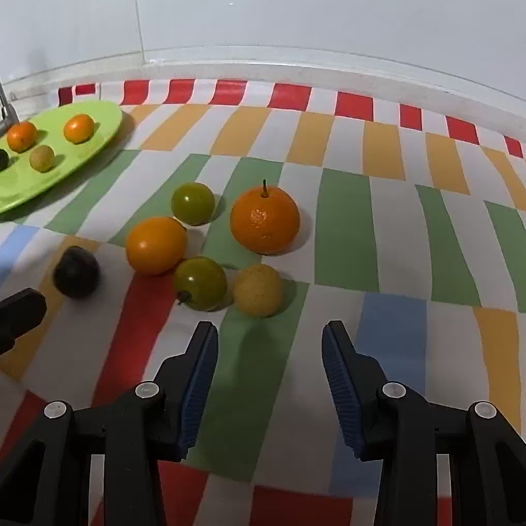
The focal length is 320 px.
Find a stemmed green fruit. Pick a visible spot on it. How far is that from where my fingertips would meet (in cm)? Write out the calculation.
Where the fingertips would meet: at (272, 332), depth ≈ 12.9 cm
Stemmed green fruit: at (200, 283), depth ≈ 15.3 cm
Forward = object depth − fingertip depth = 15.3 − 12.9 = 2.4 cm
Right of the fingertips ≈ -3.5 cm
Down from the fingertips ≈ -1.7 cm
Distance = √(forward² + right² + down²) = √(2.4² + (-3.5)² + (-1.7)²) = 4.6 cm
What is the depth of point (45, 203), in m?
0.231
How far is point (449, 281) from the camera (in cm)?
17.9
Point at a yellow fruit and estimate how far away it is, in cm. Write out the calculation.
Pixel: (258, 289)
Edges: (231, 291), (286, 291)
Span in the image = 286 − 231 = 55 px
Physical span ≈ 2.7 cm
Depth = focal length × physical span / span in the image = 320 × 2.7 / 55 = 15.7 cm
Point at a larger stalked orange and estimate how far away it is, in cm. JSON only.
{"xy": [265, 219], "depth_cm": 17.5}
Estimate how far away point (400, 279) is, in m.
0.181
